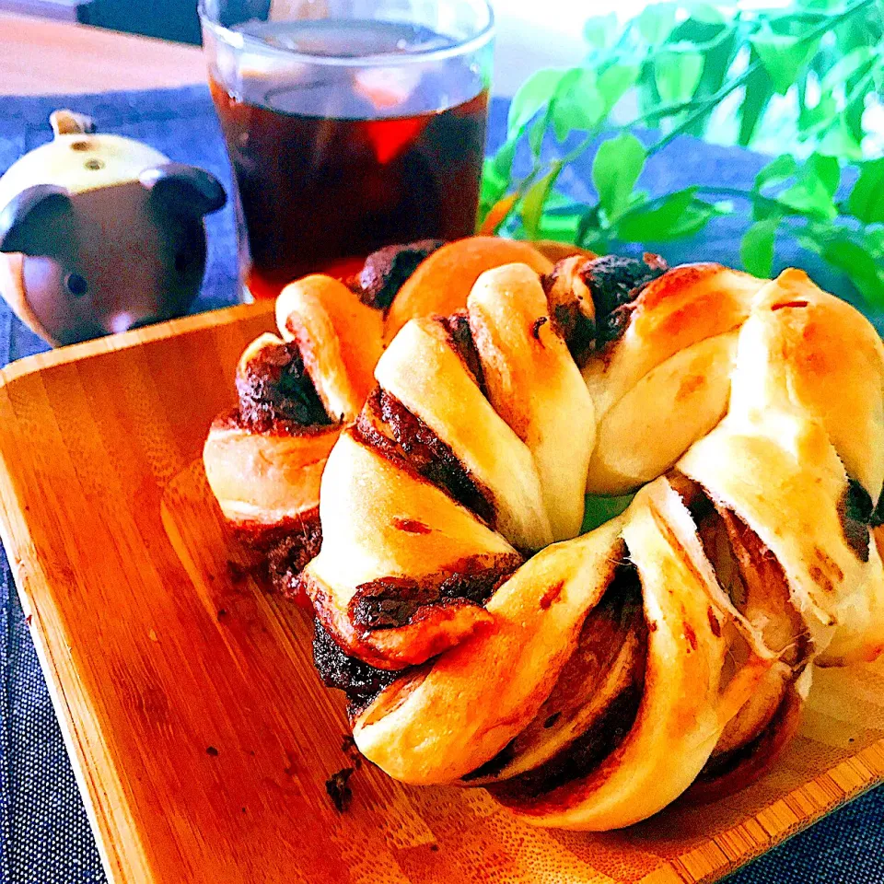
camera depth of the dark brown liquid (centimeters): 40.0
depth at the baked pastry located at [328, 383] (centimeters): 33.3
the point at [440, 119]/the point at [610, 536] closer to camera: point at [610, 536]
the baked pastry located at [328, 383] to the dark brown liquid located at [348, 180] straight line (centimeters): 8.9
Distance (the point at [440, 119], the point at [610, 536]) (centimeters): 15.5
